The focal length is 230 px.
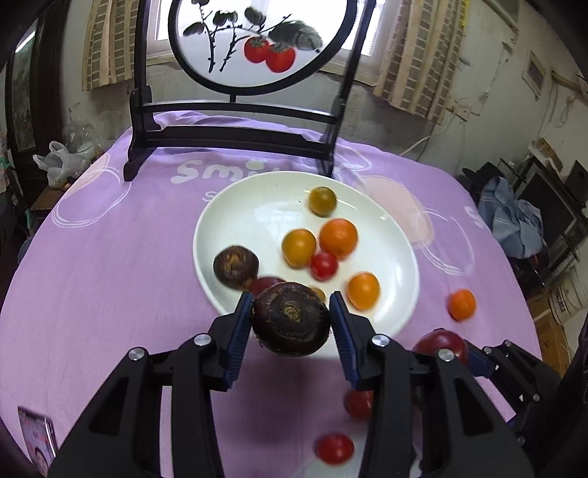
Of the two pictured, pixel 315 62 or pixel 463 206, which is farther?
pixel 463 206

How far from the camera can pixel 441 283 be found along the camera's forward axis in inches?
10.73

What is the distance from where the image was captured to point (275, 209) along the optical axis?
298 mm

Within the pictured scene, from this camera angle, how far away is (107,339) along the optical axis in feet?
0.48

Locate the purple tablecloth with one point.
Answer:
(92, 265)

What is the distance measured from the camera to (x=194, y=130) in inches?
13.07

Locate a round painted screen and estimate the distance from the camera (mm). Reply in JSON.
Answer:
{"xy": [235, 138], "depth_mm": 349}

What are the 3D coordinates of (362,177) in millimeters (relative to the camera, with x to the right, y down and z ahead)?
(134, -120, 393)

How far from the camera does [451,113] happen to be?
782 millimetres

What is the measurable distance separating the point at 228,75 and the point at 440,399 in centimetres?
40.2

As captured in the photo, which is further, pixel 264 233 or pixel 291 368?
pixel 264 233

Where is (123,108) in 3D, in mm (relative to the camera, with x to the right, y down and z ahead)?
(-810, -646, 722)

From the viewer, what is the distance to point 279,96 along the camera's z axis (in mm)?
816

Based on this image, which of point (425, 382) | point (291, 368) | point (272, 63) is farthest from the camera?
point (272, 63)

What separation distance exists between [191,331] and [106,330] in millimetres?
93

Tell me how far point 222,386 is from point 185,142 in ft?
1.29

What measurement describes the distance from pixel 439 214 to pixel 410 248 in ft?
0.62

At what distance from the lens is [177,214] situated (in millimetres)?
264

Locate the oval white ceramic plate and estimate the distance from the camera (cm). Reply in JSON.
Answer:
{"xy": [235, 217], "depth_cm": 27.0}

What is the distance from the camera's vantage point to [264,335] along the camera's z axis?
104 millimetres
